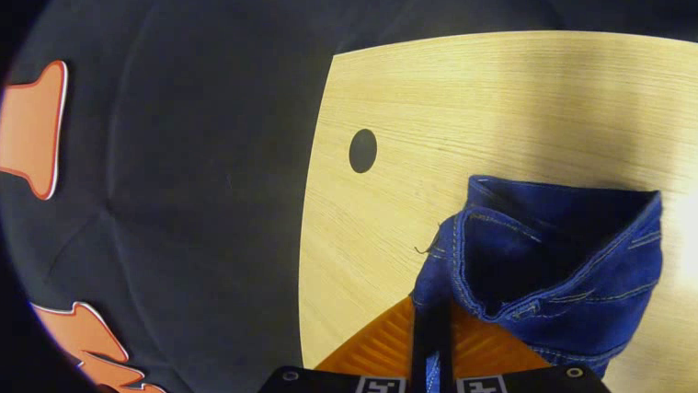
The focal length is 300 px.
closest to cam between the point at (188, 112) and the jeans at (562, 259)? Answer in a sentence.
Comparing the point at (188, 112) with the jeans at (562, 259), the nearer to the camera is the jeans at (562, 259).
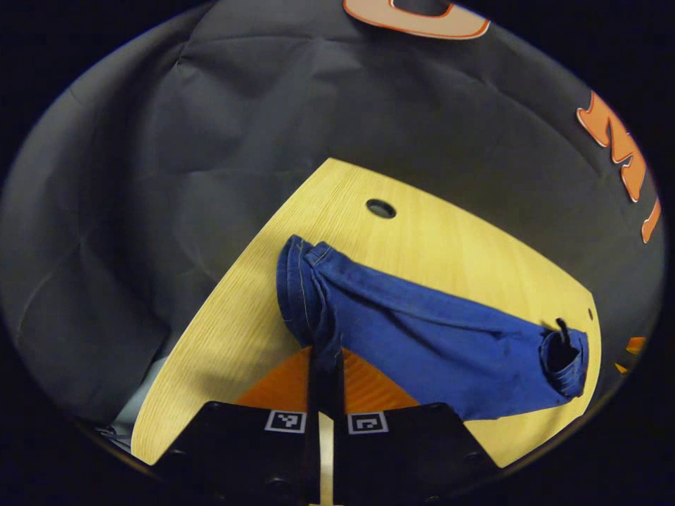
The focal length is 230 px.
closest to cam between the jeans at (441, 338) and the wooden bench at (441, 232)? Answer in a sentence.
Comparing the jeans at (441, 338) with the wooden bench at (441, 232), the nearer to the camera is the jeans.
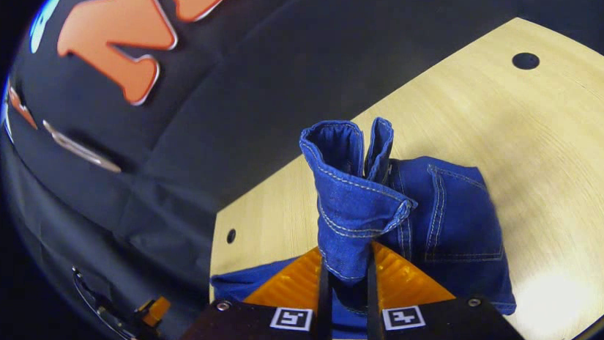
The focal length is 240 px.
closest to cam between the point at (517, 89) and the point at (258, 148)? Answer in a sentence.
Comparing the point at (517, 89) with the point at (258, 148), the nearer to the camera is the point at (517, 89).
